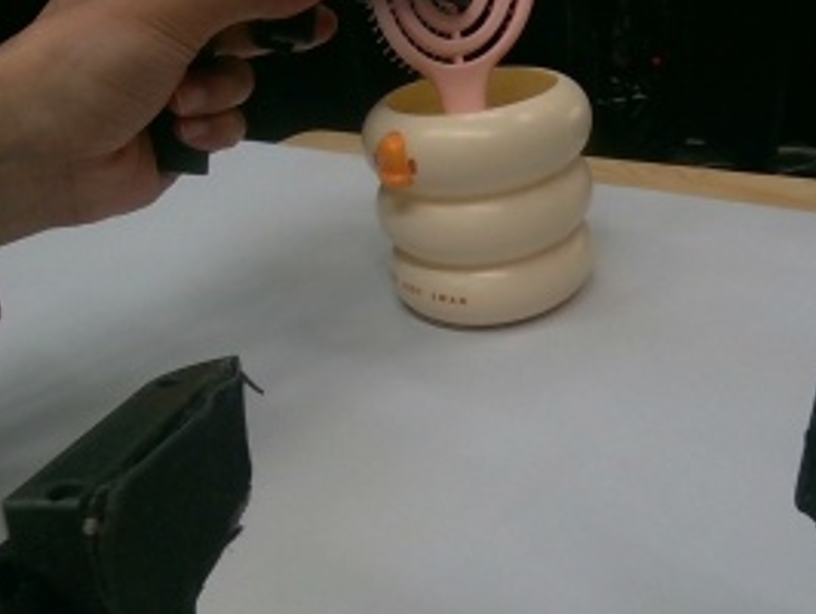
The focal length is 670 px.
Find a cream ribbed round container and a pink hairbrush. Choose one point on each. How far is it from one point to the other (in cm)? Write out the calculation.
Cream ribbed round container: at (486, 182), depth ~ 27.1 cm
Pink hairbrush: at (449, 32), depth ~ 26.8 cm
Gap across the image ~ 6.2 cm
Depth gap = 27.1 - 26.8 = 0.3 cm
Total distance = sqrt(gap across the image**2 + depth gap**2) = sqrt(6.2**2 + 0.3**2) = 6.2 cm
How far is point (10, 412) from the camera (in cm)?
31.4
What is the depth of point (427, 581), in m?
0.204
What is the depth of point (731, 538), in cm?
20.0
